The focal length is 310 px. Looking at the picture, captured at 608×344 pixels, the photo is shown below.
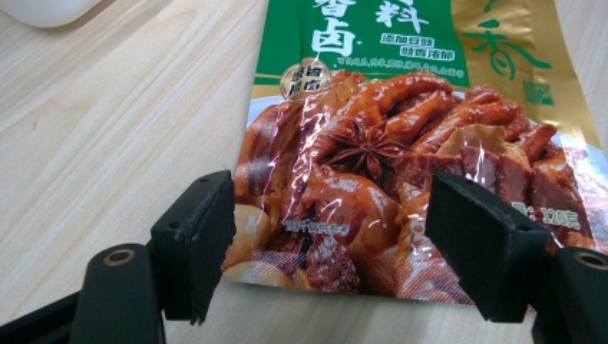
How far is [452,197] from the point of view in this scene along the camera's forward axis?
80 millimetres

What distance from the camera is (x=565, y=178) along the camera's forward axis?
13.4 centimetres

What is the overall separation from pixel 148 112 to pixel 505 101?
17.4 cm

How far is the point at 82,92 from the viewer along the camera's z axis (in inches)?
6.28

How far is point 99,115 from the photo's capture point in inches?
6.06

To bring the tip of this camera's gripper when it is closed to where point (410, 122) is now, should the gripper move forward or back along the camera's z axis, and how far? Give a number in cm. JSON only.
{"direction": "forward", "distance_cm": 2.6}

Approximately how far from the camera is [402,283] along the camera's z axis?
118 millimetres

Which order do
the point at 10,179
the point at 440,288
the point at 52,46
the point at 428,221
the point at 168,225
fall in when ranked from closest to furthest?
the point at 168,225, the point at 428,221, the point at 440,288, the point at 10,179, the point at 52,46

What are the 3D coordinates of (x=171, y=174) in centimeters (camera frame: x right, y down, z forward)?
(-6.1, 0.1, 14.2)

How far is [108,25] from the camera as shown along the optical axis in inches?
7.04

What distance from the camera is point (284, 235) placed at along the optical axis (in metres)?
0.12

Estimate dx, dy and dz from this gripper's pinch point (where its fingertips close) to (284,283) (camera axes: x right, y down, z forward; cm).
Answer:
(-1.7, 3.4, 0.3)

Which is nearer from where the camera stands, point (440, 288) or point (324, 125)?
point (440, 288)

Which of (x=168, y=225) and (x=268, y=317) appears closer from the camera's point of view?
(x=168, y=225)

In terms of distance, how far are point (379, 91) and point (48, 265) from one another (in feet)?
0.53

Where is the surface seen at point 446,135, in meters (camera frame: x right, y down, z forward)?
(0.063, -0.016, 0.136)

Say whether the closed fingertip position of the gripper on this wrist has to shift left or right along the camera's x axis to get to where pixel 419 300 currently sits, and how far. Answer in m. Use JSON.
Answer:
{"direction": "right", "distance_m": 0.036}

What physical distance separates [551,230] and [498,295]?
0.08m

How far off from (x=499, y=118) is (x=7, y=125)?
0.23 m

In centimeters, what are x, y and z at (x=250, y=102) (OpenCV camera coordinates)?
(-2.6, -3.4, 15.1)

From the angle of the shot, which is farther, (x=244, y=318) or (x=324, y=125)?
(x=324, y=125)

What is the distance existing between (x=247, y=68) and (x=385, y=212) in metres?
0.10

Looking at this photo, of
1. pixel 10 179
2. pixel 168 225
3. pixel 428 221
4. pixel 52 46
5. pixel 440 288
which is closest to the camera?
pixel 168 225

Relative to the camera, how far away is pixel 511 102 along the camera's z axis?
0.485 feet

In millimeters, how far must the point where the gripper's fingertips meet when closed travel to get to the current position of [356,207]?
18

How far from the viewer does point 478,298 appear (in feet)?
0.24

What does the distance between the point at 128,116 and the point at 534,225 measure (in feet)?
0.55
